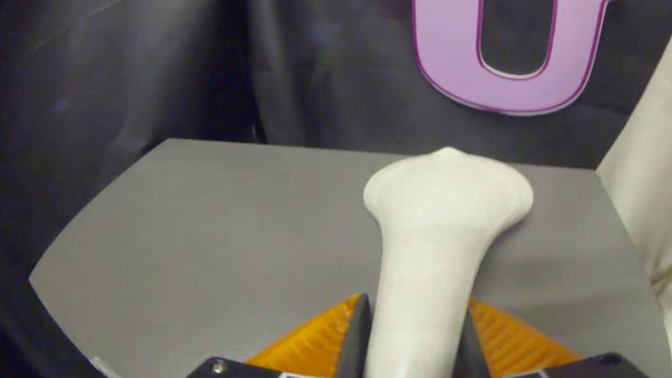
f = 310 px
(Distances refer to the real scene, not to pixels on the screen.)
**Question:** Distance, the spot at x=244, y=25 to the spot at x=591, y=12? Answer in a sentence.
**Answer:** My estimate is 22.9 inches.

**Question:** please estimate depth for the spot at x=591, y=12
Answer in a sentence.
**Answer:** The spot at x=591, y=12 sits about 10.0 inches away.

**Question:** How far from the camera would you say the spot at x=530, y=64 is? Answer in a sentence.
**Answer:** The depth is 14.4 inches.

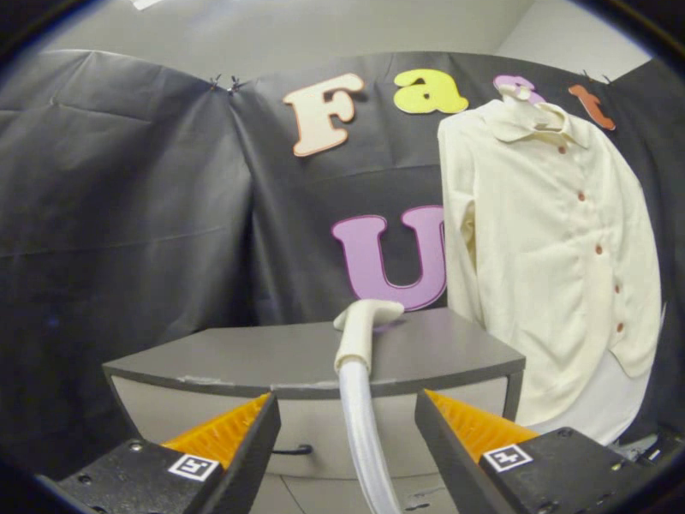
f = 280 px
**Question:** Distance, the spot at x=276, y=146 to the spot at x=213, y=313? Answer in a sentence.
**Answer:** My estimate is 25.9 inches.

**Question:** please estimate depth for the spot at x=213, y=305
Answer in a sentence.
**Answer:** The spot at x=213, y=305 sits about 28.8 inches away.

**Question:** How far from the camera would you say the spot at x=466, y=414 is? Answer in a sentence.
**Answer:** The depth is 4.0 inches.

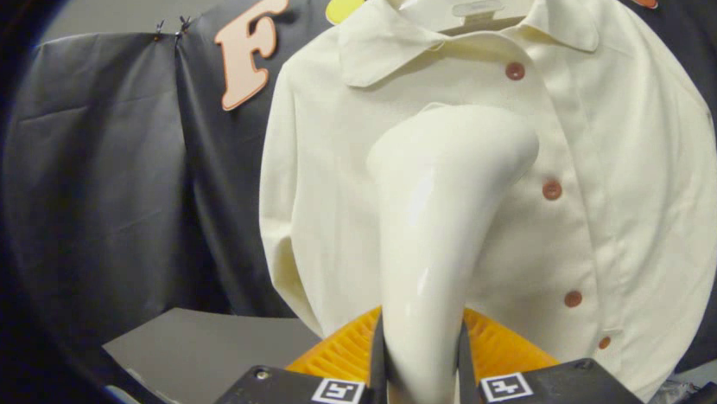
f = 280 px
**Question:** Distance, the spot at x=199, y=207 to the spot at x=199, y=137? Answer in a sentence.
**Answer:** My estimate is 8.9 inches.

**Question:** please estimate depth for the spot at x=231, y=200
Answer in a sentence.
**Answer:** The spot at x=231, y=200 sits about 28.7 inches away.

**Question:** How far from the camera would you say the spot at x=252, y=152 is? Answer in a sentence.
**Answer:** The depth is 26.3 inches.

